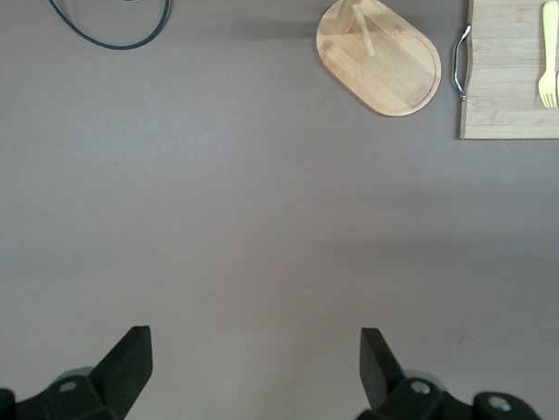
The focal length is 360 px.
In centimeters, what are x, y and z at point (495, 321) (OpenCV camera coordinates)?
(39.1, 20.2, 63.7)

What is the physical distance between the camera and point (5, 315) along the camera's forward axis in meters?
0.65

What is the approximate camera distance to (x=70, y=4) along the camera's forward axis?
58.0cm

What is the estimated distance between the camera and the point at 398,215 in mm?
615

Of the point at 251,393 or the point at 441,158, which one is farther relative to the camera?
the point at 251,393

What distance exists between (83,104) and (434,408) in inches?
26.39

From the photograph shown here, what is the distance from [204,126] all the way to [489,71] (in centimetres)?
46.9

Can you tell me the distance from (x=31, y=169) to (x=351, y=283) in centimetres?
59.8

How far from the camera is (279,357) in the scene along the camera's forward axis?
2.149ft

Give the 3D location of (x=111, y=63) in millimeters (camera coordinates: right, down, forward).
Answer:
(-281, -244, 590)

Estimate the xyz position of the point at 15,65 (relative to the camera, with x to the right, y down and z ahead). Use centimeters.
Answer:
(-44.4, -24.3, 59.3)

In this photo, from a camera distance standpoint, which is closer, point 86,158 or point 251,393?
point 86,158

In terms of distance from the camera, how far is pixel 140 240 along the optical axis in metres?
0.63

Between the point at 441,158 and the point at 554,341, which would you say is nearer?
the point at 441,158

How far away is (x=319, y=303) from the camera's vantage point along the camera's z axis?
0.64m

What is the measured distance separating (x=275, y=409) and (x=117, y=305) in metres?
0.36

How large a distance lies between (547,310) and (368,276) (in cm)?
32.8

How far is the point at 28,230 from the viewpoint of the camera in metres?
0.63

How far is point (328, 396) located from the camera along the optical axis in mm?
665

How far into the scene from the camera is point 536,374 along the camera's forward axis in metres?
0.65

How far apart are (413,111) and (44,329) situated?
2.526 ft
